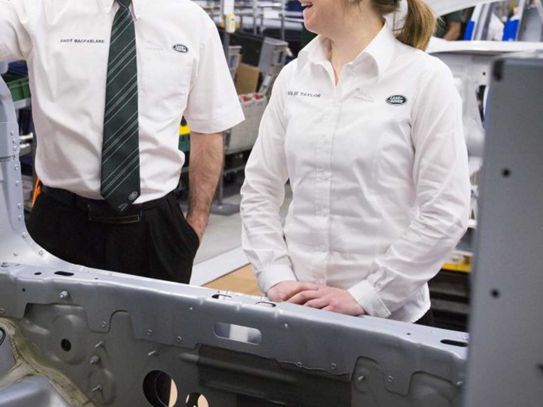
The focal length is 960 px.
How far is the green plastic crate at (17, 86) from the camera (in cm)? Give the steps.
Edge pixels: (17, 75), (17, 101)
Physical size ≈ 16.9 cm
Size in the image = 101 − 75 = 26 px
Distance = focal length × physical size ÷ size in the image = 960 × 16.9 ÷ 26 = 624.0 cm
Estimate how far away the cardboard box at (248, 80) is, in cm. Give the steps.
Edge pixels: (244, 62), (244, 94)
Physical size ≈ 28.2 cm
Size in the image = 94 − 62 = 32 px
Distance = focal length × physical size ÷ size in the image = 960 × 28.2 ÷ 32 = 846.0 cm
